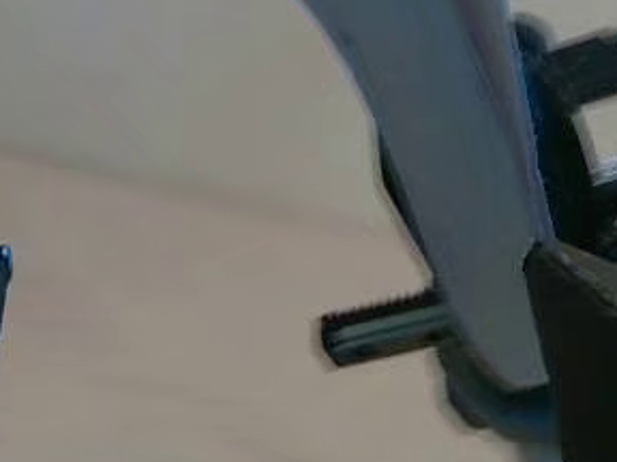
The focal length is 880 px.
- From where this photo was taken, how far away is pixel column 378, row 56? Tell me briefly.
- Estimated at 14.0 cm.
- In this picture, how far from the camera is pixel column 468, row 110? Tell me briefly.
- 14.5 cm or so.
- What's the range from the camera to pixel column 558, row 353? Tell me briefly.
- Maybe 10.7 cm.
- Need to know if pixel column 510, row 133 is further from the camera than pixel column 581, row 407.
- yes
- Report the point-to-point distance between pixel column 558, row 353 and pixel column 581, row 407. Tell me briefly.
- Close to 0.8 cm.
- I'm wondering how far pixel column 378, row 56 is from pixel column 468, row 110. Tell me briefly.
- Looks like 1.8 cm.
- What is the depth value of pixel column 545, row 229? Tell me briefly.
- About 16.4 cm from the camera.
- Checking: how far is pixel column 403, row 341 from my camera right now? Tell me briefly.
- I'd say 21.8 cm.
